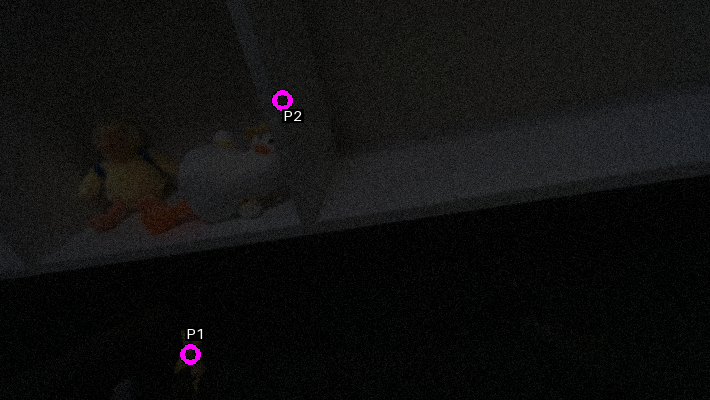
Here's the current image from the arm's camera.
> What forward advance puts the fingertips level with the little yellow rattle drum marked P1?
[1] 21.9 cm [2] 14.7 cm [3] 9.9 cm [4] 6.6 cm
2
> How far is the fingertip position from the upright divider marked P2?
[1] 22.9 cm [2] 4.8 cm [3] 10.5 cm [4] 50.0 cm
1
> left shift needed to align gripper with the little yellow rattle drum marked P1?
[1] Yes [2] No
1
